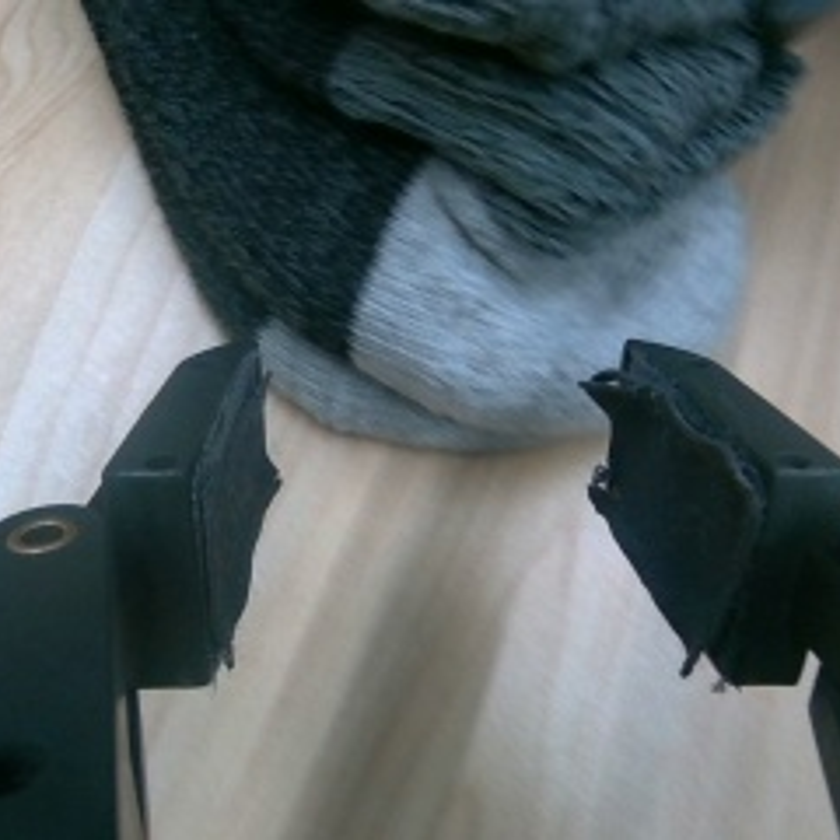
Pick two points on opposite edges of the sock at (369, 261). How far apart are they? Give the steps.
True size: about 5.0 cm
Endpoints: (315, 414), (412, 144)
Size in the image = sqrt((412 - 315)^2 + (414 - 144)^2) = 287 px
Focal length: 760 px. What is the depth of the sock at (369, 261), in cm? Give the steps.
Depth = focal length * true size / size in the image = 760 * 5.0 / 287 = 13.2 cm
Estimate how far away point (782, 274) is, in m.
0.167
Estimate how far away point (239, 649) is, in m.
0.125
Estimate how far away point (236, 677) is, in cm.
12.3
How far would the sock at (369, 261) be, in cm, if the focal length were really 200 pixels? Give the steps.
Depth = focal length * true size / size in the image = 200 * 5.0 / 287 = 3.5 cm
